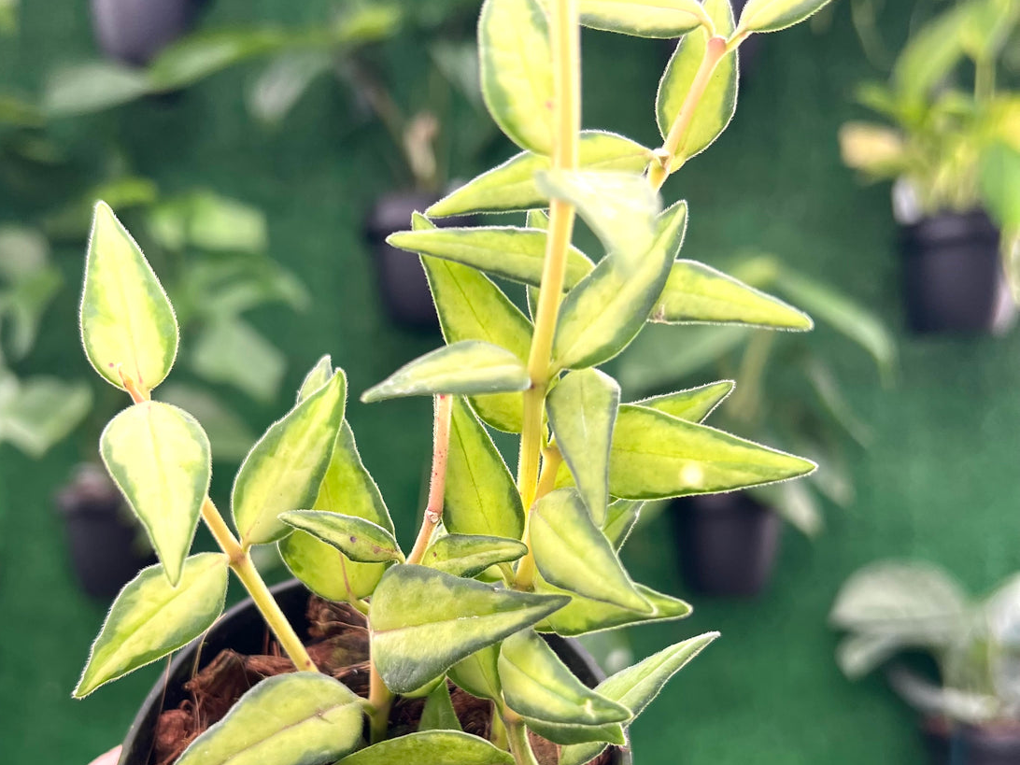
In real life, the green leaf at <529, 169> is about 32 millimetres long.
The depth of the green leaf at <529, 169> is 158 millimetres.
